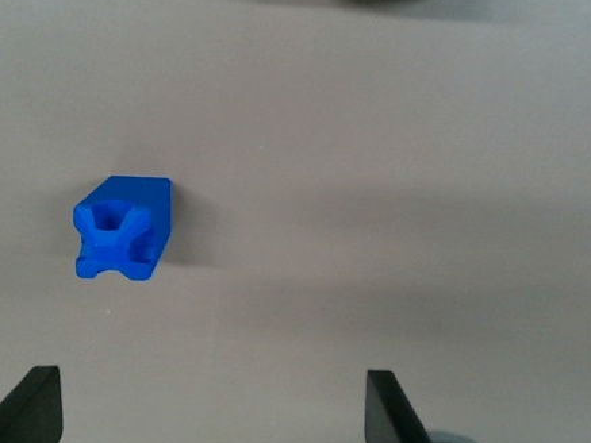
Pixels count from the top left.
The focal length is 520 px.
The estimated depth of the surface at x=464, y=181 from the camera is 0.391 m.
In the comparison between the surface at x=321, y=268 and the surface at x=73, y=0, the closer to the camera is the surface at x=73, y=0.
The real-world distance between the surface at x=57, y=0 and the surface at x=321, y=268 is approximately 0.265 m.
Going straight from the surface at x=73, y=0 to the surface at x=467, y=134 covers 0.288 m.
